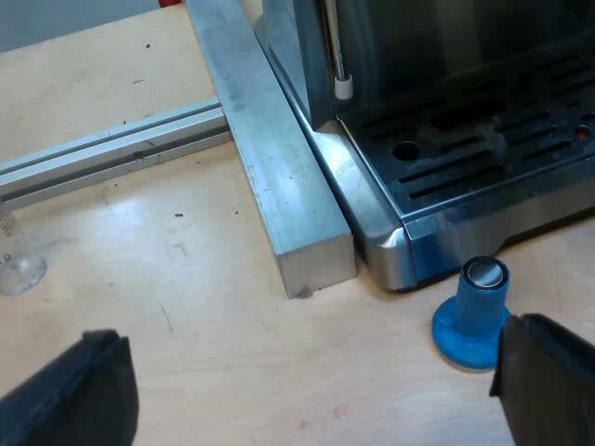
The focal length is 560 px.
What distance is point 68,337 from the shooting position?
1.308ft

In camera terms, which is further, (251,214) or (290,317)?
(251,214)

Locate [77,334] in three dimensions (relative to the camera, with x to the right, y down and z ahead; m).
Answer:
(-0.160, 0.068, 0.399)

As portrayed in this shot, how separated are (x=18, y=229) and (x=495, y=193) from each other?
0.340 m

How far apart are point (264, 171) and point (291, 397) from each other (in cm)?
15.7

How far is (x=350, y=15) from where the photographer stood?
0.371 m

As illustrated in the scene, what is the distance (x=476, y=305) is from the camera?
0.306 m

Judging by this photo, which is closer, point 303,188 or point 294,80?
point 303,188

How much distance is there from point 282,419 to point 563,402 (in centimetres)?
26.3

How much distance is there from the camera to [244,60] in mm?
497

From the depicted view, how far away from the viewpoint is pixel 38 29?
0.780 meters

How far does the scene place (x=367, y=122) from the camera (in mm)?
414

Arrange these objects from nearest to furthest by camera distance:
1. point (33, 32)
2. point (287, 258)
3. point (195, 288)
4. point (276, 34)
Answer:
1. point (287, 258)
2. point (195, 288)
3. point (276, 34)
4. point (33, 32)

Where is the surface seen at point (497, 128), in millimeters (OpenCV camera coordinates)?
(132, -75, 390)

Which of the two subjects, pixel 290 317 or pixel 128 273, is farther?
pixel 128 273

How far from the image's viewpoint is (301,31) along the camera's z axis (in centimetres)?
37.2

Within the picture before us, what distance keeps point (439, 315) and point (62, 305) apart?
270 mm

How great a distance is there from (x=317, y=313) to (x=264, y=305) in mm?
38

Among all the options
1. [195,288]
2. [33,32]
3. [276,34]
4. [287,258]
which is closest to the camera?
[287,258]

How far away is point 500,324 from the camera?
0.334 metres

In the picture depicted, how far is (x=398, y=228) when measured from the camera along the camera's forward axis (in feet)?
1.142

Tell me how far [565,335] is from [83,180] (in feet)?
1.516

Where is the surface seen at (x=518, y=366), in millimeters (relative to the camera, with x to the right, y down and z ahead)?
(42, 25, 111)
